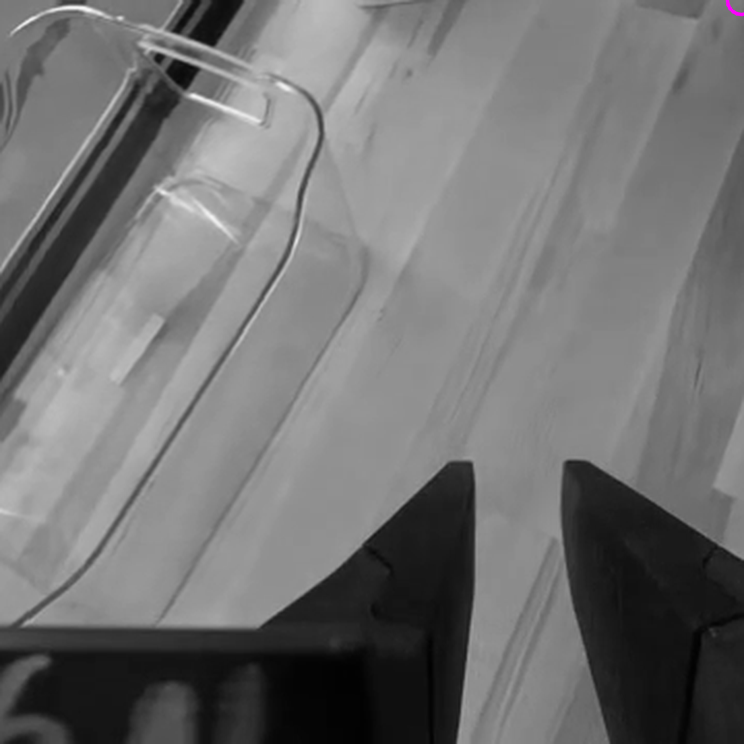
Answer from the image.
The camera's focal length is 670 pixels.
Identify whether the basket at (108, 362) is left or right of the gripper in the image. left
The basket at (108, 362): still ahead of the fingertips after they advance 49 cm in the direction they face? nope
